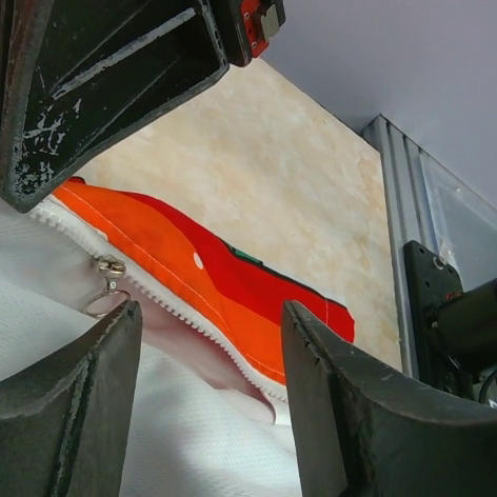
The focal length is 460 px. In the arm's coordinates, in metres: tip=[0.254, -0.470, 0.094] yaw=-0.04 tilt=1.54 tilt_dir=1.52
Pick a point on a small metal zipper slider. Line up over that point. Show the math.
Small metal zipper slider: at (111, 265)
Going straight down, the gripper lands at: (158, 359)
Gap right in the image ≈ -0.029 m
Gap up in the image ≈ 0.025 m
Image right, in the arm's axes = (cos(yaw), sin(yaw)) = (cos(-0.04), sin(-0.04)) = (0.999, -0.040)
Image up, in the arm's axes = (-sin(yaw), cos(yaw)) = (0.040, 0.999)
Move = gap right * image right + gap up * image up = -0.029 * (0.999, -0.040) + 0.025 * (0.040, 0.999) = (-0.028, 0.026) m
Target = tip + move = (0.254, -0.470) + (-0.028, 0.026) = (0.226, -0.444) m
Distance to move = sqrt((-0.028)^2 + 0.026^2) = 0.038 m
Lined up before moving (within 0.02 m)? 0.038 >= 0.02, so no
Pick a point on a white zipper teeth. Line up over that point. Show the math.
White zipper teeth: at (48, 211)
Going straight down, the gripper lands at: (158, 359)
Gap right in the image ≈ -0.056 m
Gap up in the image ≈ 0.025 m
Image right, in the arm's axes = (cos(yaw), sin(yaw)) = (cos(-0.04), sin(-0.04)) = (0.999, -0.040)
Image up, in the arm's axes = (-sin(yaw), cos(yaw)) = (0.040, 0.999)
Move = gap right * image right + gap up * image up = -0.056 * (0.999, -0.040) + 0.025 * (0.040, 0.999) = (-0.055, 0.027) m
Target = tip + move = (0.254, -0.470) + (-0.055, 0.027) = (0.199, -0.443) m
Distance to move = sqrt((-0.055)^2 + 0.027^2) = 0.061 m
Lined up before moving (within 0.02 m)? 0.061 >= 0.02, so no
